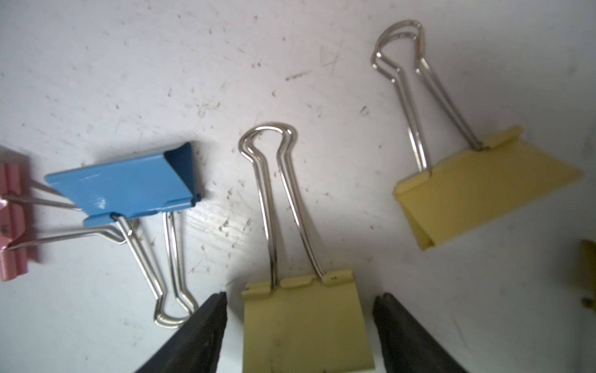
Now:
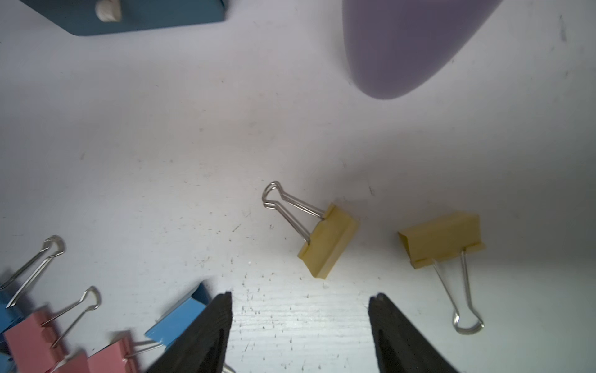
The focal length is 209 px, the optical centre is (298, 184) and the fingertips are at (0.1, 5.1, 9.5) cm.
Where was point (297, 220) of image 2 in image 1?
[419, 124]
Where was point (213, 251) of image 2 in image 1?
[231, 97]
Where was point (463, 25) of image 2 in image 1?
out of view
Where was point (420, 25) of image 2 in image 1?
out of view
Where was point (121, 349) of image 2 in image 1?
[2, 181]
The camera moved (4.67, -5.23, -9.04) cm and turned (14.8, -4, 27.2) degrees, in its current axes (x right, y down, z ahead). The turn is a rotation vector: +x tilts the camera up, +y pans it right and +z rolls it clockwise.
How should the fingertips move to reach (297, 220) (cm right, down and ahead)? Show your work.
Same point in image 1: (419, 124)
Lens distortion: small
With the camera's turn undone = (419, 124) rotated by (-14.8, 4, -27.2) degrees = (401, 127)
Shift in x = 401 − 297 = 104 px
Pixels from centre = 401 − 298 = 103 px
Depth = (focal length × move right − pixels from centre × move ahead) ÷ shift = (209 × 4.67 − 103 × (-9.04)) ÷ 104 = (976.03 − (-931.12)) ÷ 104 = 1907.15 ÷ 104 = 18.3 cm
Right of the camera ≈ -0.1 cm
Down from the camera ≈ 3.0 cm
Offset = (right, down, depth) − fingertips = (-0.1, 3.0, 18.3) − (0.1, 5.1, 9.5) = (-0.2, -2.1, 8.8) cm
Would the fingertips close on that exact spot? no
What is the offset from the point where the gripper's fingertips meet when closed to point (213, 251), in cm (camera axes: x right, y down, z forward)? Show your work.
Same point in image 1: (231, 97)
Lens distortion: small, but non-square pixels can throw off triangulation
Depth by eye ≈ 18.9 cm
Right of the camera ≈ -7.7 cm
Down from the camera ≈ 5.6 cm
Offset = (right, down, depth) − fingertips = (-7.7, 5.6, 18.9) − (0.1, 5.1, 9.5) = (-7.8, 0.5, 9.4) cm
Would the fingertips close on that exact spot? no
